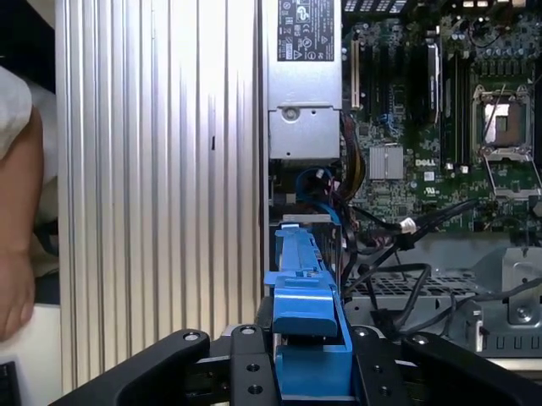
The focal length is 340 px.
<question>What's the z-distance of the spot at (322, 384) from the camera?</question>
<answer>Somewhere near 0.104 metres.</answer>
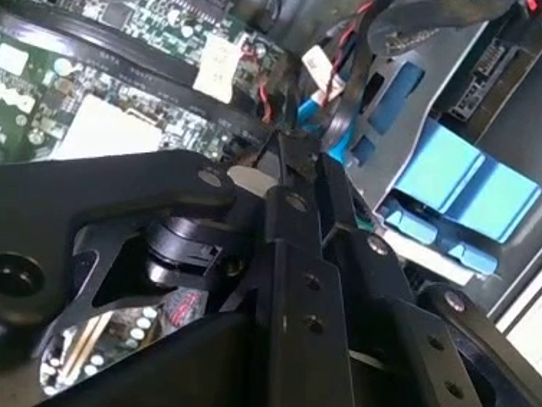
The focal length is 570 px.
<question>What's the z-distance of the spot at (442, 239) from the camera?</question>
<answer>Somewhere near 0.213 metres.</answer>
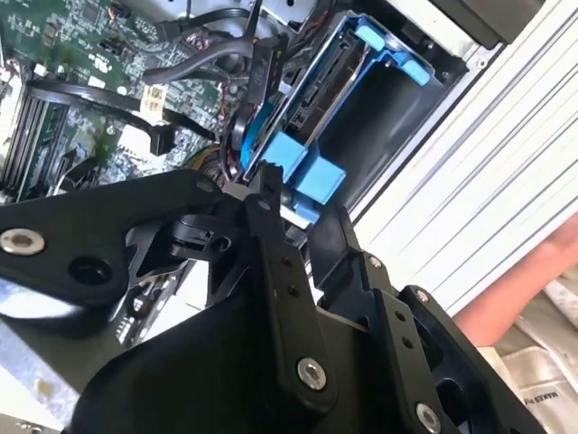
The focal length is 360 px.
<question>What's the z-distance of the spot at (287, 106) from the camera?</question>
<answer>Somewhere near 0.212 metres.</answer>
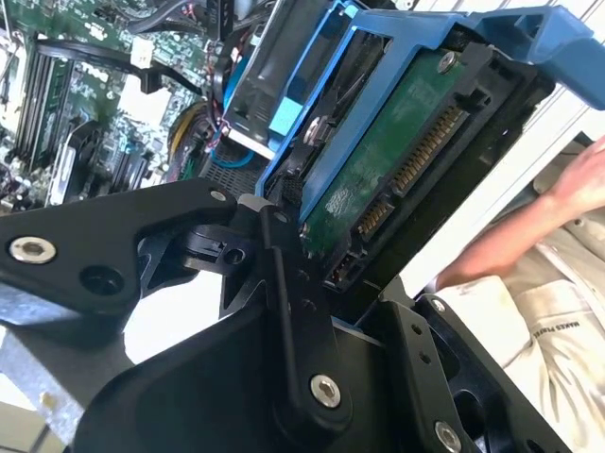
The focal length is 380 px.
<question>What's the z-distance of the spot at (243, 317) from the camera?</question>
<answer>Somewhere near 0.079 metres.</answer>
